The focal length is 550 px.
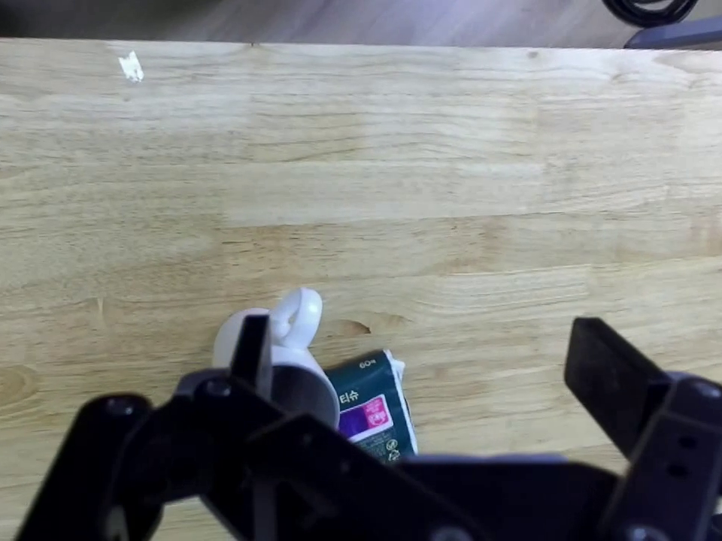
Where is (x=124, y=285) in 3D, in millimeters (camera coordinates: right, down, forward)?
(-188, 12, 425)

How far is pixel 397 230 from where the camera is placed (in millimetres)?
479

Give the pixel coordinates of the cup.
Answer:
[304,390]

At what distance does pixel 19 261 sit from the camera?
0.40 m

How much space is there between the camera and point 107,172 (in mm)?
401

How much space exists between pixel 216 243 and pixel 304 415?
35.8 centimetres

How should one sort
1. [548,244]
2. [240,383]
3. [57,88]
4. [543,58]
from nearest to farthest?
[240,383], [57,88], [543,58], [548,244]

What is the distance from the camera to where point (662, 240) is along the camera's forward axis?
1.842 feet

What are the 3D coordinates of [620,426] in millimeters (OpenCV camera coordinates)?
(62, 38, 138)

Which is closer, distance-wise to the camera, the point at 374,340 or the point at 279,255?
the point at 279,255

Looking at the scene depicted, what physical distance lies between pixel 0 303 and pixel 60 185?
103 millimetres

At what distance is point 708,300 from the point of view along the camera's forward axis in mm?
598

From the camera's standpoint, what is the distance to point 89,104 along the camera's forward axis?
386 millimetres

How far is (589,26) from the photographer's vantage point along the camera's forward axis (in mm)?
1245

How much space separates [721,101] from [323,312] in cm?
41.5

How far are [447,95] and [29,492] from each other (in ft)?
1.59

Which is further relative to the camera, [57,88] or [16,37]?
[16,37]

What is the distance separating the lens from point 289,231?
453 millimetres
